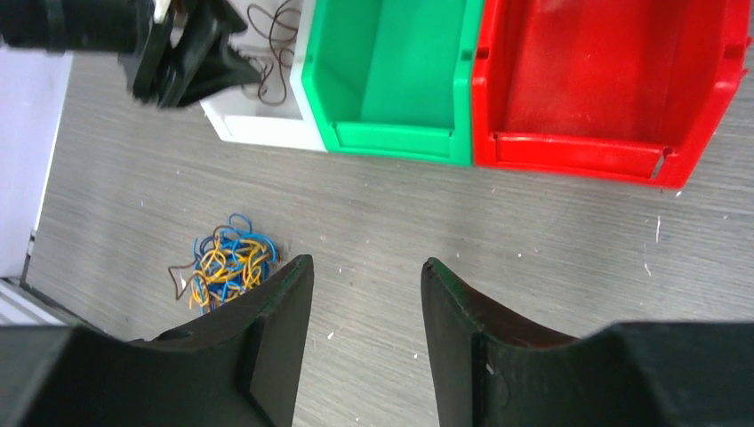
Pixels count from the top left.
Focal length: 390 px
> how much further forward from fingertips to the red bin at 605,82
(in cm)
15.4 cm
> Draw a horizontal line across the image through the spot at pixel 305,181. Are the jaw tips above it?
no
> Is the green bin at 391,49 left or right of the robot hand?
right
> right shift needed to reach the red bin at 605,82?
yes
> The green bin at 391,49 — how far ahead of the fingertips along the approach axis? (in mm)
241 mm
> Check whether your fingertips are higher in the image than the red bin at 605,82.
no
